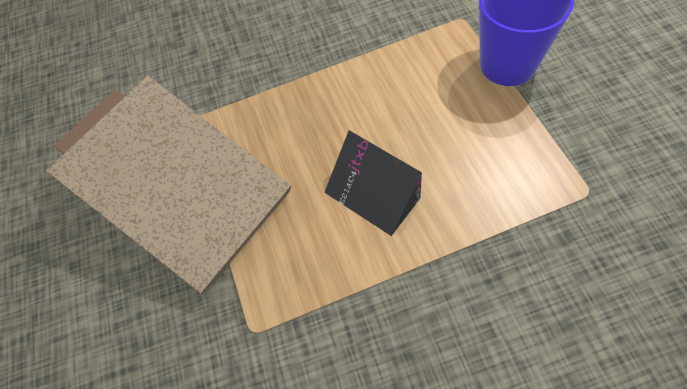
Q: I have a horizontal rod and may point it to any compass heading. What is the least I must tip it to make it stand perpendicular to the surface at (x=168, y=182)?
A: 71 deg
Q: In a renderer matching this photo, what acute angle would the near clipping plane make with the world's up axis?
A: 62 deg
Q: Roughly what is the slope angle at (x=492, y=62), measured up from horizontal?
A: 82 deg
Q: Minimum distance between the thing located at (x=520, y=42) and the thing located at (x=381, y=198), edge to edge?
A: 16.2 cm
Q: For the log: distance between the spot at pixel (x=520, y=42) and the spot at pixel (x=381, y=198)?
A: 20.6 cm
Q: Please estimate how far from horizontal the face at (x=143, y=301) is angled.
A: 0 deg
